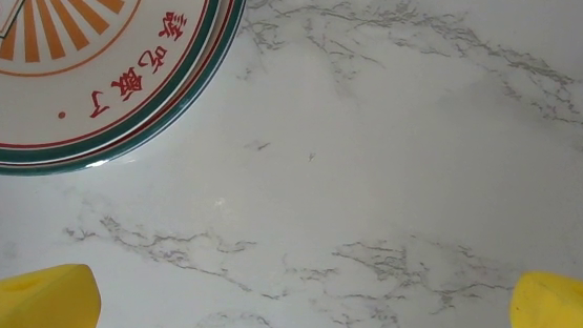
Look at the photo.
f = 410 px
### Is the part of the matching plate seen at column 184, row 42 lost if only the left half of the frame is kept?
no

### Is the matching plate seen at column 184, row 42 neither left of the centre nor in the exact middle of the photo?
no

